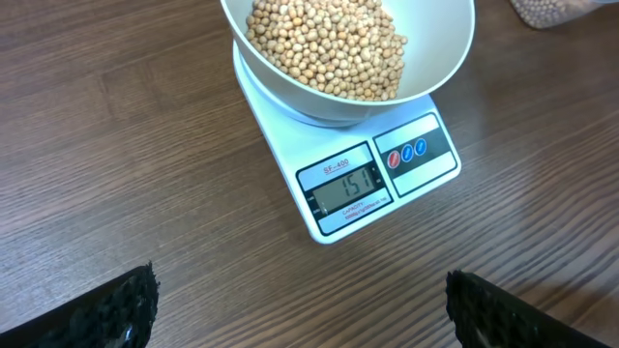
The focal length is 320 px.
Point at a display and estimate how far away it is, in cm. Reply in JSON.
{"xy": [353, 185], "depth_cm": 25.1}
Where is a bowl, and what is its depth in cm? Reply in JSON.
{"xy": [435, 22], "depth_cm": 23.3}
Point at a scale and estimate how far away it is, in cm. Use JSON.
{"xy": [360, 167], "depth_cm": 25.4}
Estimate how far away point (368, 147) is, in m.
0.26
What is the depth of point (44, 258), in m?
0.21
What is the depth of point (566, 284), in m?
0.29
